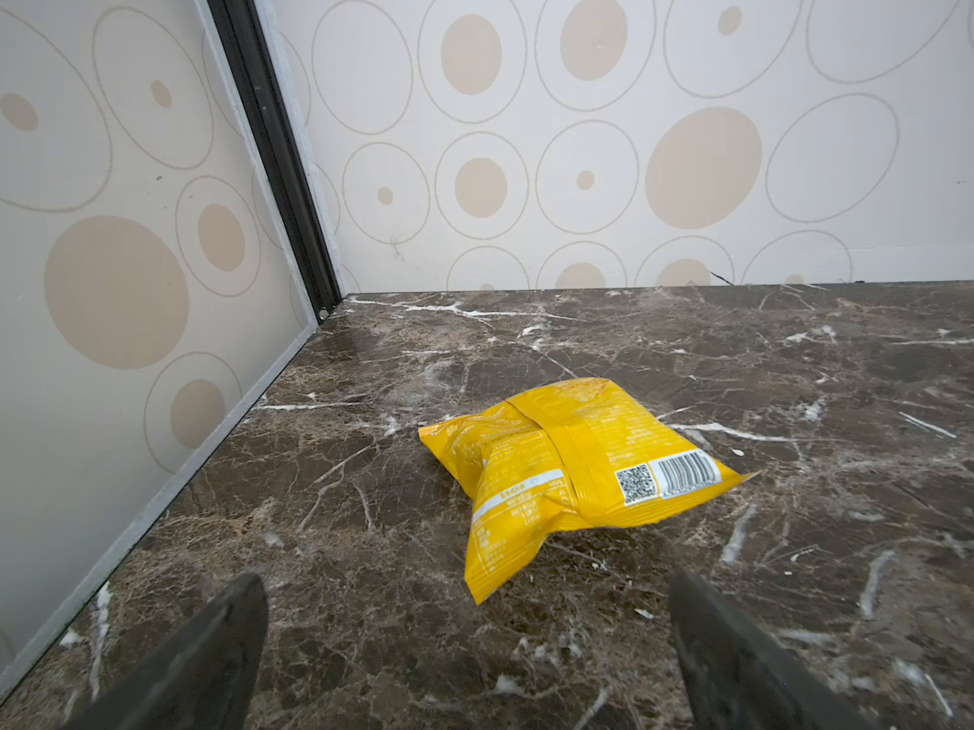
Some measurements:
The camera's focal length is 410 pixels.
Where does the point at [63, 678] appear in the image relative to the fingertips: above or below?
Below

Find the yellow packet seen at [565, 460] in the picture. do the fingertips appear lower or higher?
Lower

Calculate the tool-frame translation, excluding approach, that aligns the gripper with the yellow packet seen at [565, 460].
Right: 0.046 meters; down: 0.033 meters

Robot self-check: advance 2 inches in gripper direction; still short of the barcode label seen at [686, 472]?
Yes

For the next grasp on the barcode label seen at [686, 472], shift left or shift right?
Right

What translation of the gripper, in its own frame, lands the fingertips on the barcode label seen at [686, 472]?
Right: 0.101 meters; down: 0.036 meters; forward: 0.083 meters

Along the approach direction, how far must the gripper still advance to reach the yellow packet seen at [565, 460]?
0.088 meters

